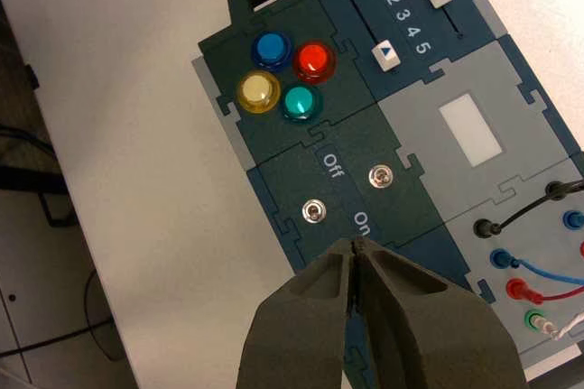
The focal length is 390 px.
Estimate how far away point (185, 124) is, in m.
0.383
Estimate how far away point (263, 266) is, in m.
0.361
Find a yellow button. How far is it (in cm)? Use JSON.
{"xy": [258, 92], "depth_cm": 27.8}
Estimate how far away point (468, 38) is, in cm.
27.7
